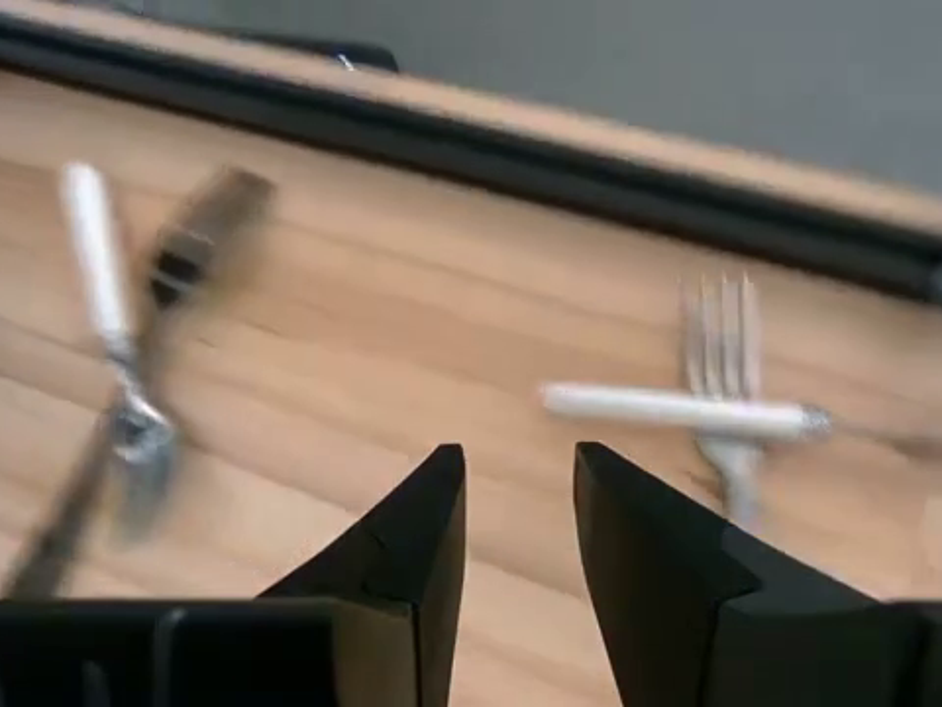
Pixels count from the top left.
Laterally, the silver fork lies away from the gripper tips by 0.08 m right.
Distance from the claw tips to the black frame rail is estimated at 0.18 m.
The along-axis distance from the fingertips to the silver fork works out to 0.13 m.
